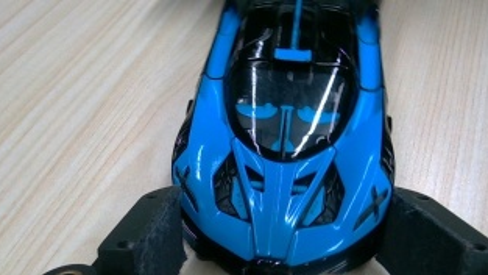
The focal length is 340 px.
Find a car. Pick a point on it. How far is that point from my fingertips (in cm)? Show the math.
Where the fingertips would meet: at (281, 210), depth ≈ 11.4 cm
Car: at (282, 158), depth ≈ 9.1 cm
Ahead = object depth − fingertip depth = 9.1 − 11.4 = -2.3 cm
Right of the fingertips ≈ -0.1 cm
Down from the fingertips ≈ -1.5 cm
Total distance = √(ahead² + right² + down²) = √((-2.3)² + (-0.1)² + (-1.5)²) = 2.7 cm
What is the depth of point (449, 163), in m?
0.13
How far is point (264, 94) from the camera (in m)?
0.10
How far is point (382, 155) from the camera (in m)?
0.09
